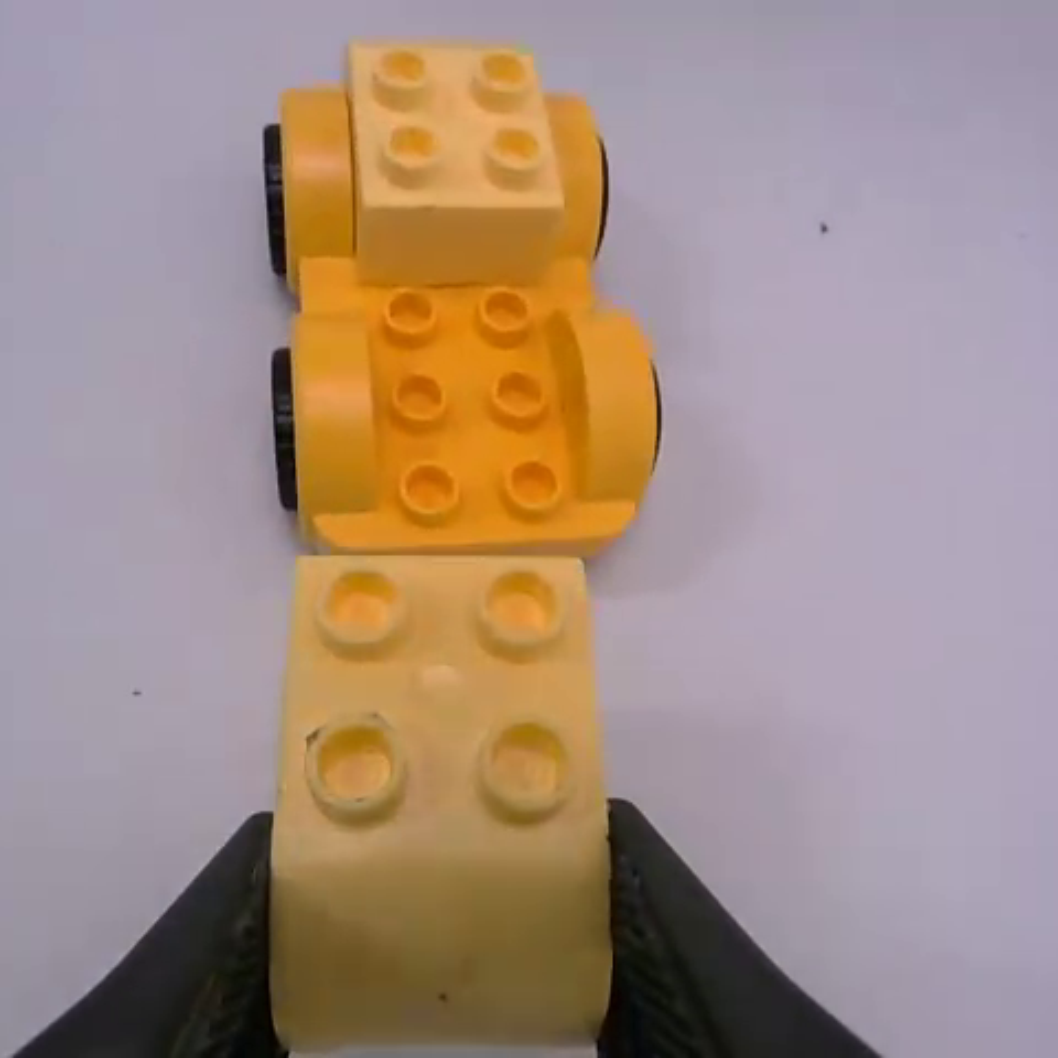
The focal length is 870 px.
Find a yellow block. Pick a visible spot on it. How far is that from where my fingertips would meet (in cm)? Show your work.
Where the fingertips would meet: at (445, 856), depth ≈ 9.5 cm
Yellow block: at (439, 849), depth ≈ 7.9 cm
Forward = object depth - fingertip depth = 7.9 - 9.5 = -1.6 cm
Right of the fingertips ≈ -0.1 cm
Down from the fingertips ≈ -0.6 cm
Straight-line distance = √(forward² + right² + down²) = √((-1.6)² + (-0.1)² + (-0.6)²) = 1.7 cm
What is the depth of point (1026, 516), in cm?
17.0
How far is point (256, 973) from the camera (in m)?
0.081
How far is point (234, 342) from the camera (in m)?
0.163
